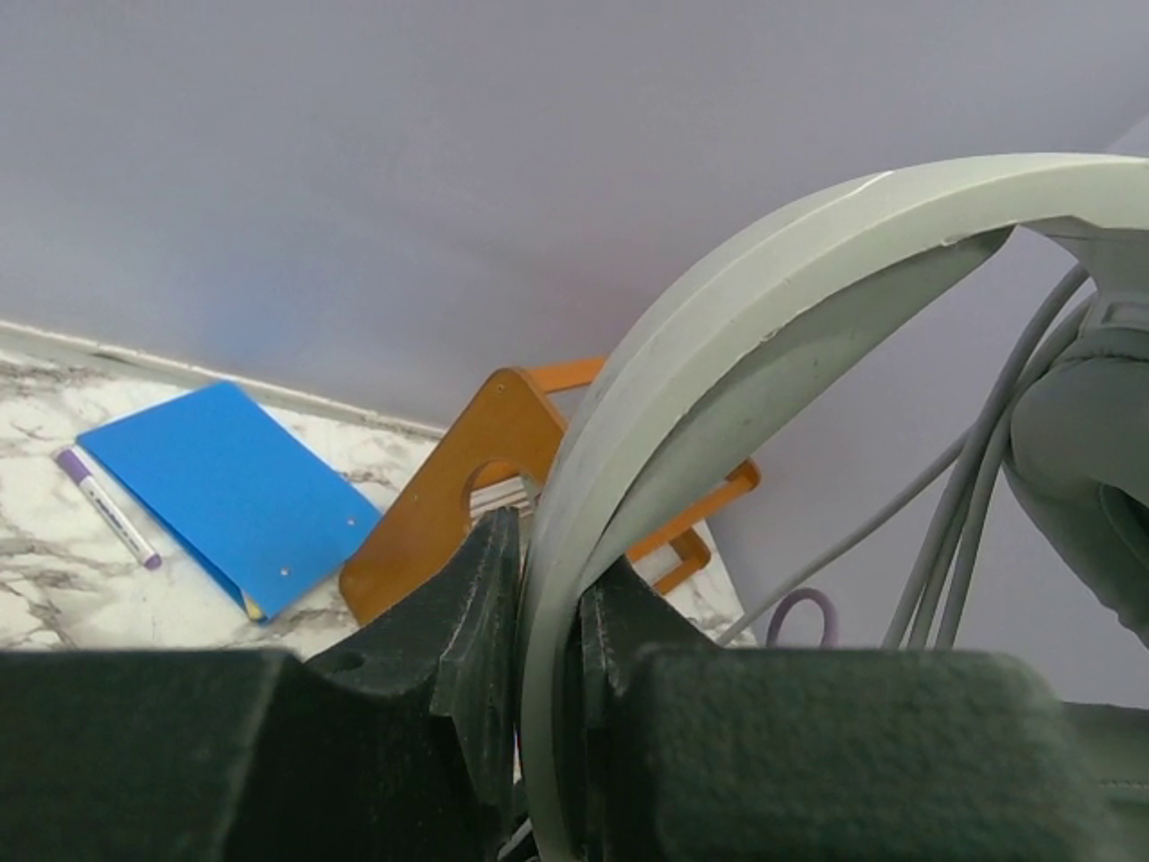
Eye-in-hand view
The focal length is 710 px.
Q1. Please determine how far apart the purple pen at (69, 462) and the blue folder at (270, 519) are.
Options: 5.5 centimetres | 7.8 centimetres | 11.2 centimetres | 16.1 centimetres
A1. 16.1 centimetres

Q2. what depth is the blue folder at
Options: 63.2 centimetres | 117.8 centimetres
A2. 63.2 centimetres

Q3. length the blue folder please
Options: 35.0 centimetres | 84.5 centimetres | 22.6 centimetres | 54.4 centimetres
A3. 22.6 centimetres

